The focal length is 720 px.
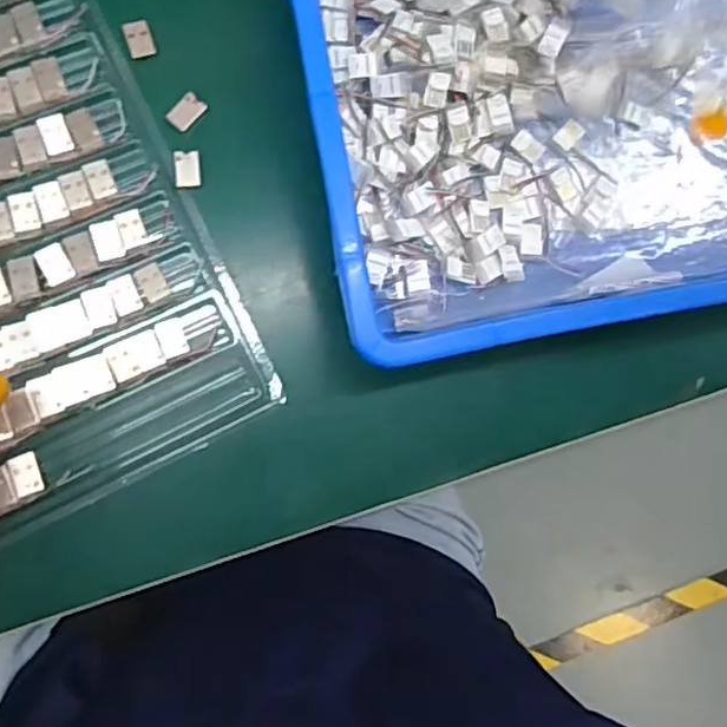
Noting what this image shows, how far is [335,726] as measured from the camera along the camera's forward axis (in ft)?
0.85

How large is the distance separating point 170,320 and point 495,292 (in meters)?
0.17

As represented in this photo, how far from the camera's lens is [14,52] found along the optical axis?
13.04 inches

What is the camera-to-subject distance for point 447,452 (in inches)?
15.15

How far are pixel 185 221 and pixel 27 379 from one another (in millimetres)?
105

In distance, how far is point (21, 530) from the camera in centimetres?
33.4

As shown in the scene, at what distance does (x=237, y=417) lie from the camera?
35.5 centimetres

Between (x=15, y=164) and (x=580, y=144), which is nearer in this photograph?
(x=15, y=164)

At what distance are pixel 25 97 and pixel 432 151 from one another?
20.2cm

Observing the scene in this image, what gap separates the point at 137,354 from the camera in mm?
339

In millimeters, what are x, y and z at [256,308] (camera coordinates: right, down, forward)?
(-54, -29, 358)

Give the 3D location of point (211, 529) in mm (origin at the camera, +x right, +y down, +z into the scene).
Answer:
(-74, 80, 355)

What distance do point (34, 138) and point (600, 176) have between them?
0.958 ft

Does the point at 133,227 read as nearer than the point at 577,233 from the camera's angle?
Yes

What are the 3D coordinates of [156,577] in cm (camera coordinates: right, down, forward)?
(-9.9, 10.1, 34.9)

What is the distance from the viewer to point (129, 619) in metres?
0.37

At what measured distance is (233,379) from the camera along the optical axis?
35.3cm

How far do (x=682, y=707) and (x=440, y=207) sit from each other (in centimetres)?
98.0

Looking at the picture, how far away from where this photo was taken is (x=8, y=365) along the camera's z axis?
32.7 centimetres

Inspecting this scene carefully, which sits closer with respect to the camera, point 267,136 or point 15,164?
point 15,164

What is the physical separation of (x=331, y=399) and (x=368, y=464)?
0.128 feet
